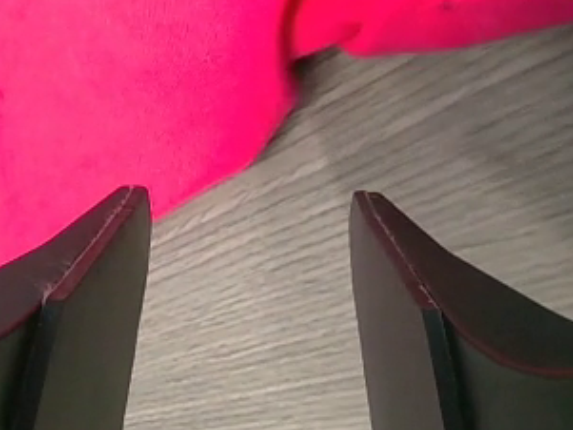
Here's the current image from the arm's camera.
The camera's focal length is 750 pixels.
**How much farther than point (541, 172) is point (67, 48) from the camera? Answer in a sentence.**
Along the optical axis, point (67, 48) lies beyond point (541, 172) by 84 millimetres.

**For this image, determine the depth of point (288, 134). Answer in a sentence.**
The camera sees point (288, 134) at a depth of 199 millimetres.

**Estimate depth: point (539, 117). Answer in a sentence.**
The z-distance from the camera to point (539, 117) is 152 millimetres.

